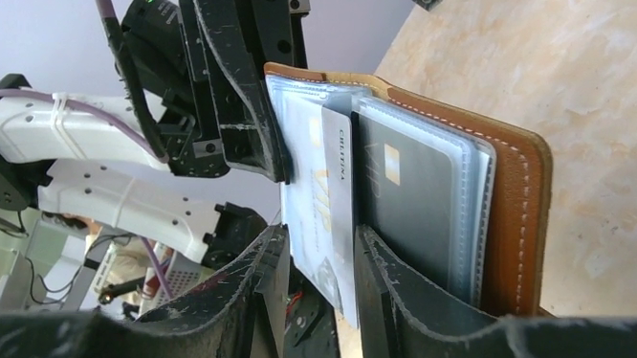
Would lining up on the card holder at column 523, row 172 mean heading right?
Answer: Yes
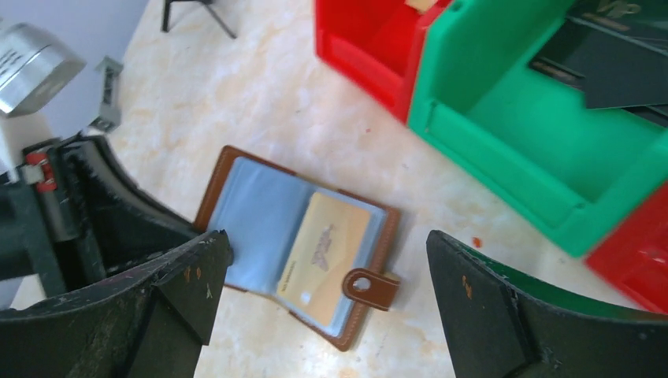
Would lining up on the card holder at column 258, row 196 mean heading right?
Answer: No
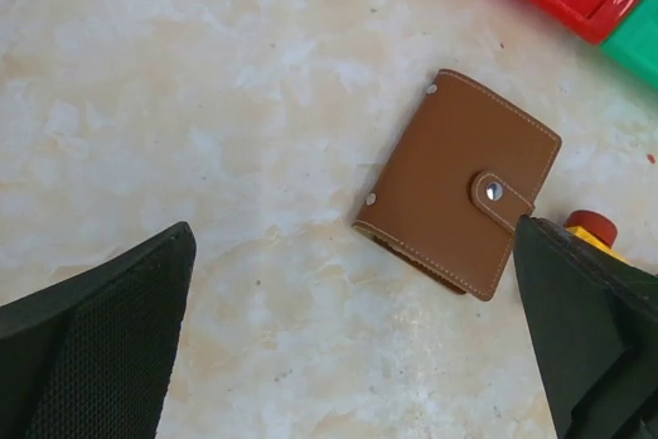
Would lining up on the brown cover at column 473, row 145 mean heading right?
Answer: Yes
